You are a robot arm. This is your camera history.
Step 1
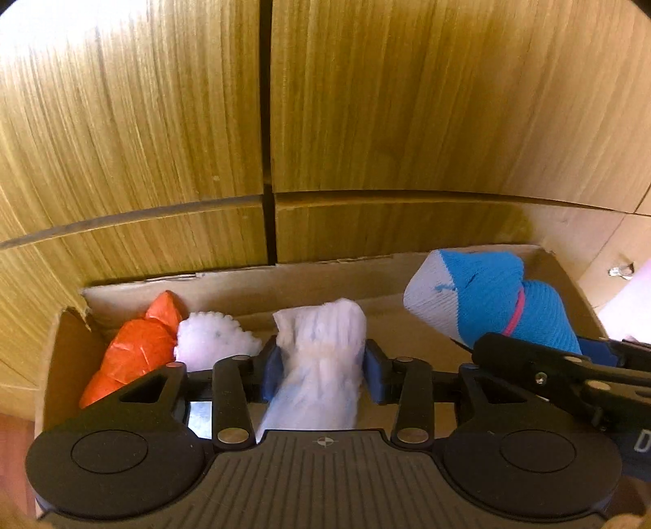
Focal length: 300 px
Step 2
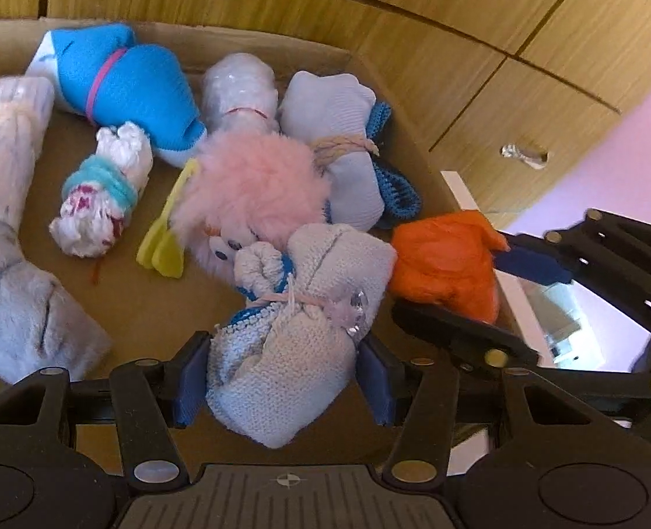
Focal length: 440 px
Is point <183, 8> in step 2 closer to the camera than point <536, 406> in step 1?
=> nope
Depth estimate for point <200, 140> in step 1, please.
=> 12.7cm
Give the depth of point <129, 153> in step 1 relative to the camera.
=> 12.0cm
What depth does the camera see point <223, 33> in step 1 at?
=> 8.9cm
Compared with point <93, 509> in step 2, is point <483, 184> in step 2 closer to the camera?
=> nope
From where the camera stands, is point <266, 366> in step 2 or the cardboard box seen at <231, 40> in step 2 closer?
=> point <266, 366> in step 2
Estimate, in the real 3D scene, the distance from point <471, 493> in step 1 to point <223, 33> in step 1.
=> 16.2cm
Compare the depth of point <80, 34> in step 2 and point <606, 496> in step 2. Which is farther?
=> point <80, 34> in step 2
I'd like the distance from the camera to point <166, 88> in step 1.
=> 10.2cm
